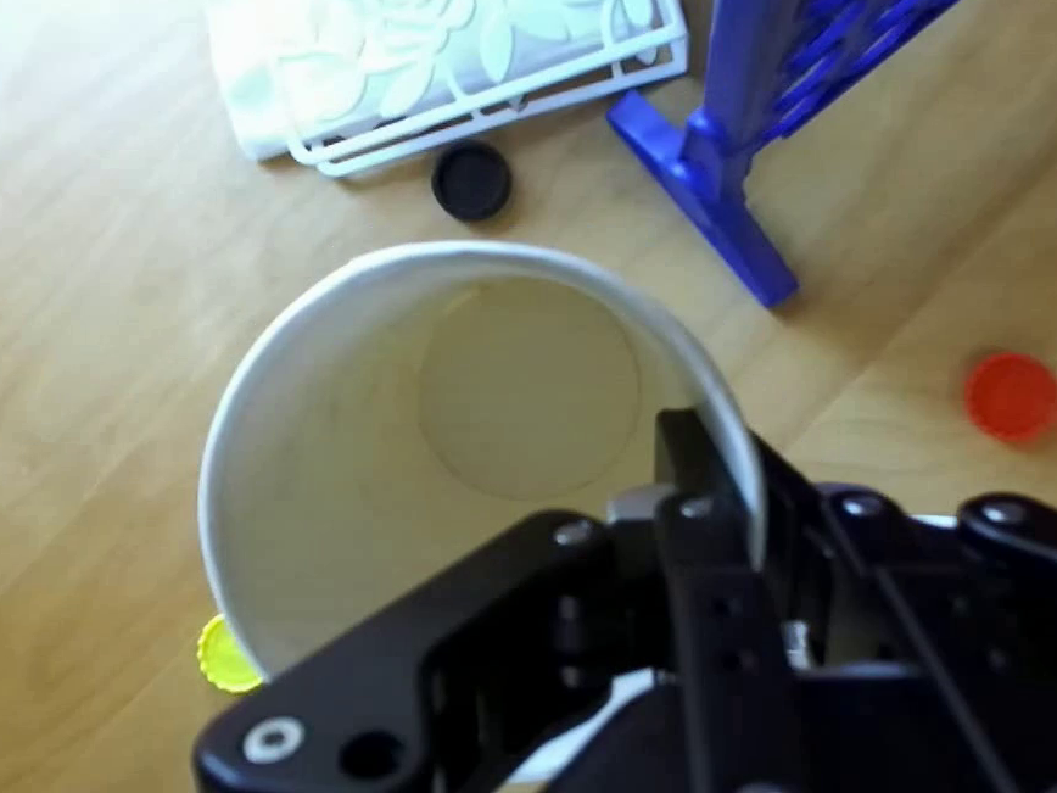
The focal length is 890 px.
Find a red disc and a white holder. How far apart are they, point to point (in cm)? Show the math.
Red disc: at (1011, 389), depth ~ 33.0 cm
White holder: at (415, 29), depth ~ 32.4 cm
Difference in the image plane ~ 25.5 cm
Depth difference = 33.0 - 32.4 = 0.6 cm
Total distance = sqrt(difference in the image plane**2 + depth difference**2) = sqrt(25.5**2 + 0.6**2) = 25.5 cm
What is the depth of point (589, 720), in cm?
12.0
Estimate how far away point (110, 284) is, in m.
0.381
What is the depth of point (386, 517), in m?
0.200
